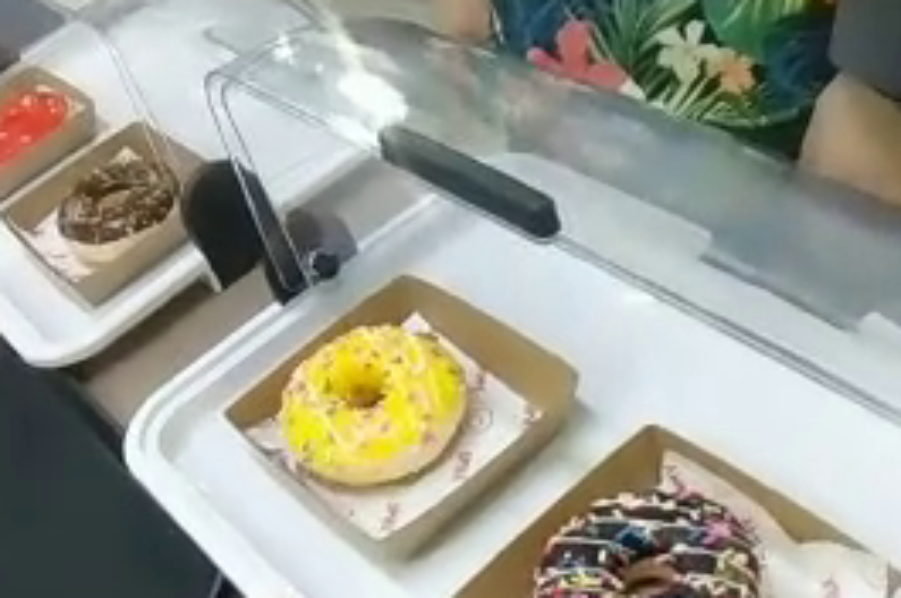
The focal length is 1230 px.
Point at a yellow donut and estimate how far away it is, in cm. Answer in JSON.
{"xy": [372, 412], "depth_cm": 60.0}
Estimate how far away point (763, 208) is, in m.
0.406
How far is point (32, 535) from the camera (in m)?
0.665
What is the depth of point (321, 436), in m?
0.600
